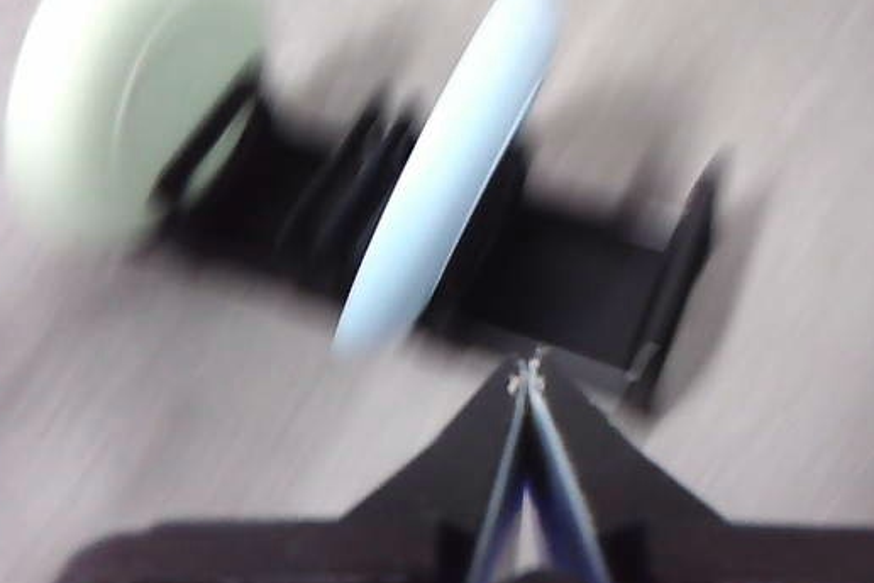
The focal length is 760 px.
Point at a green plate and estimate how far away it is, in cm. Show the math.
Position in the image: (127, 60)
Edge pixels: (37, 9), (205, 115)
Apparent size = sqrt((205 - 37)^2 + (115 - 9)^2) = 199 px
Actual size: about 10.9 cm
Distance = focal length * actual size / apparent size = 760 * 10.9 / 199 = 41.6 cm
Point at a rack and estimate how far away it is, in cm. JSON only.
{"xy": [583, 282], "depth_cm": 44.7}
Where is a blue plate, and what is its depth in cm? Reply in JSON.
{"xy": [449, 161], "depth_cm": 29.3}
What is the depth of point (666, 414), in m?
0.40
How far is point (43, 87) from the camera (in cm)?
36.7
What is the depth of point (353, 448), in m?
0.42
